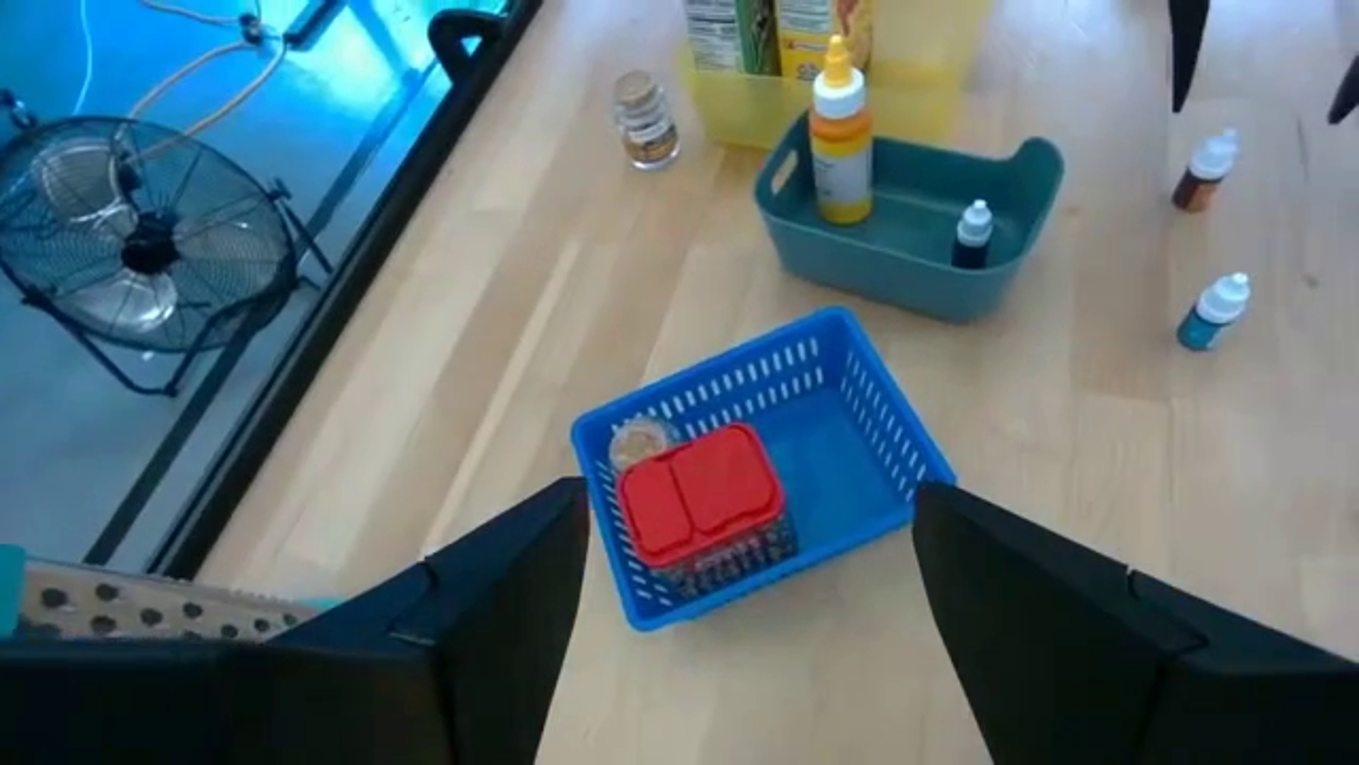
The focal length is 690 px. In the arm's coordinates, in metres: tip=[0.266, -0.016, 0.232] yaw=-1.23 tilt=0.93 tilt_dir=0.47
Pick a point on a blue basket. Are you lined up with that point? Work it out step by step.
Blue basket: pixel (799, 383)
Where the gripper would land if lowered straight down: (806, 718)
Gap right in the picture ~ 0.012 m
Gap up in the picture ~ 0.163 m
Picture right, in the arm's axes = (cos(yaw), sin(yaw)) = (cos(-1.23), sin(-1.23)) = (0.334, -0.942)
Picture up, in the arm's axes = (-sin(yaw), cos(yaw)) = (0.942, 0.334)
Move = gap right * picture right + gap up * picture up = 0.012 * (0.334, -0.942) + 0.163 * (0.942, 0.334) = (0.158, 0.043) m
New position = tip + move = (0.266, -0.016) + (0.158, 0.043) = (0.424, 0.027) m
Distance to move = sqrt(0.158**2 + 0.043**2) = 0.164 m
Lined up (within 0.02 m)? 0.164 >= 0.02, so no
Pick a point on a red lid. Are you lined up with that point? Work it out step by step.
Red lid: pixel (701, 491)
Where the gripper would land if lowered straight down: (806, 718)
Gap right in the picture ~ -0.033 m
Gap up in the picture ~ 0.075 m
Picture right, in the arm's axes = (cos(yaw), sin(yaw)) = (cos(-1.23), sin(-1.23)) = (0.334, -0.942)
Picture up, in the arm's axes = (-sin(yaw), cos(yaw)) = (0.942, 0.334)
Move = gap right * picture right + gap up * picture up = -0.033 * (0.334, -0.942) + 0.075 * (0.942, 0.334) = (0.060, 0.056) m
New position = tip + move = (0.266, -0.016) + (0.060, 0.056) = (0.326, 0.040) m
Distance to move = sqrt(0.060**2 + 0.056**2) = 0.082 m
Lined up (within 0.02 m)? 0.082 >= 0.02, so no
